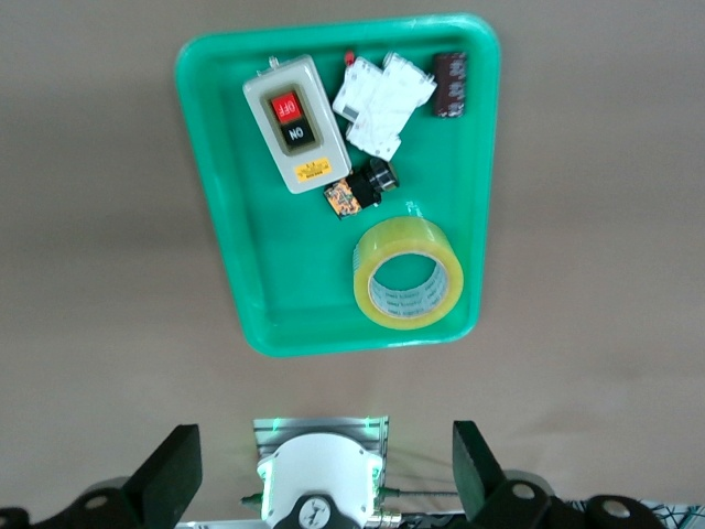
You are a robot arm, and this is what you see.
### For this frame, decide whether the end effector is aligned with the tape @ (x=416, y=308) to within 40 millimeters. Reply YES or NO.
NO

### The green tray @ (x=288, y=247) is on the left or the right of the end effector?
left

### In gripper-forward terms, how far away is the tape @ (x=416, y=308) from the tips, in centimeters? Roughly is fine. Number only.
30

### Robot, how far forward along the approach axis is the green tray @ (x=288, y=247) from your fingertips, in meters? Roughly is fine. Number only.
0.30

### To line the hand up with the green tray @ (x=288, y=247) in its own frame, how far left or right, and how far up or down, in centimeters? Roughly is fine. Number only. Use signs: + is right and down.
(-6, -6)

